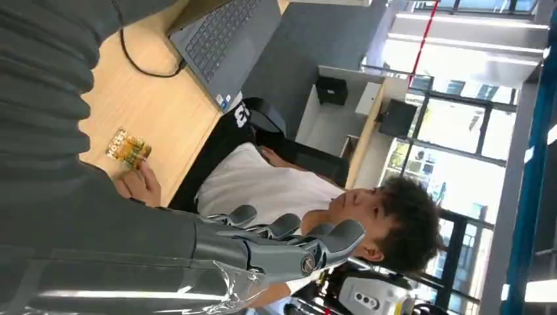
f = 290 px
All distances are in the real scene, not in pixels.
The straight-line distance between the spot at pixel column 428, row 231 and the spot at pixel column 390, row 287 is 98.5 centimetres.
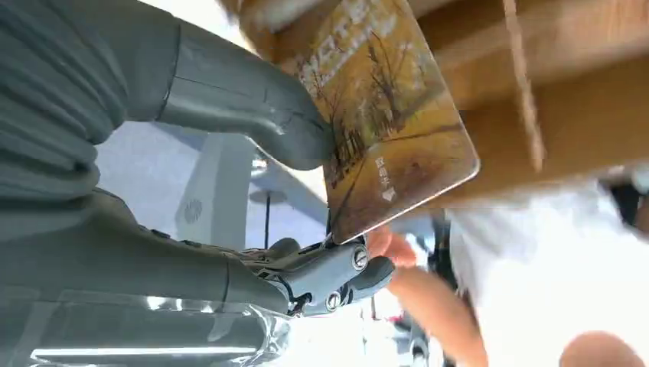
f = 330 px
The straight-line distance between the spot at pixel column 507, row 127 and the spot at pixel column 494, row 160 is 2.1 centimetres.
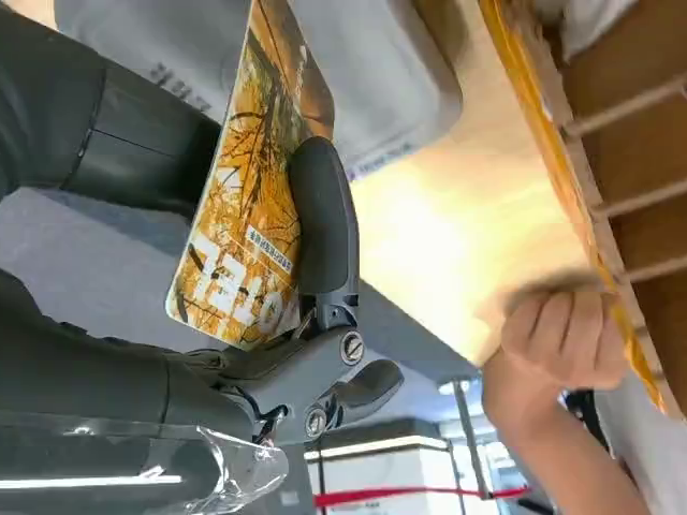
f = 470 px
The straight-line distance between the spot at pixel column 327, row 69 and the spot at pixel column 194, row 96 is 4.7 centimetres.
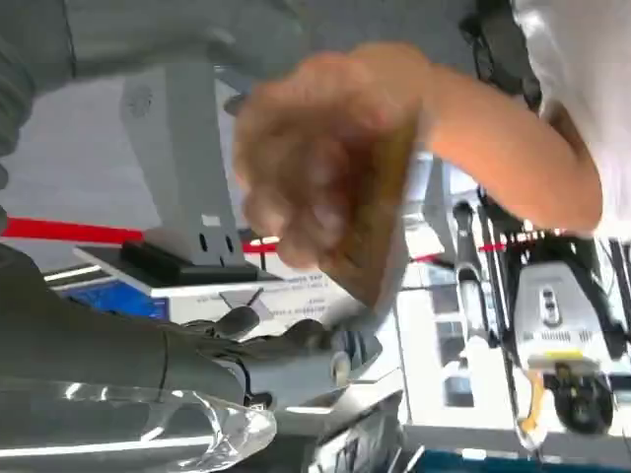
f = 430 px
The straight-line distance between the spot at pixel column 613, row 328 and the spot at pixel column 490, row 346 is 41.7 centimetres.
